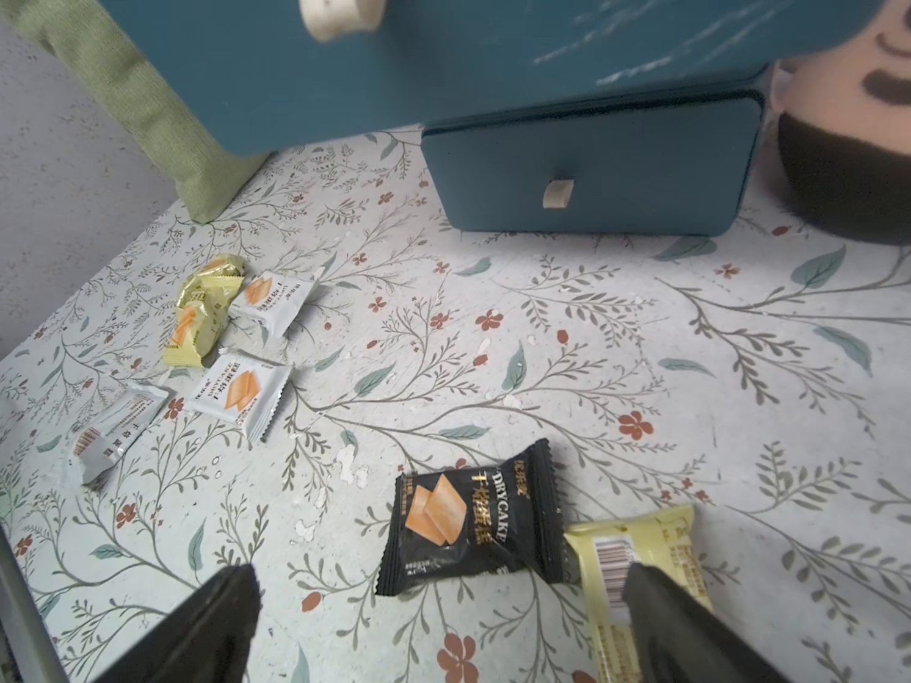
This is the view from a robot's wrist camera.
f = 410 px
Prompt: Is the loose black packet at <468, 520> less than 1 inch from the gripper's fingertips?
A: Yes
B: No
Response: B

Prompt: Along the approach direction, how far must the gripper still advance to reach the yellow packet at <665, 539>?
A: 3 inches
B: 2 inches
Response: B

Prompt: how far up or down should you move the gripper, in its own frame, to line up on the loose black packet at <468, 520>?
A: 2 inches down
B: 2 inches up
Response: A

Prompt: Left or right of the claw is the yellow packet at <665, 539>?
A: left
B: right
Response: B

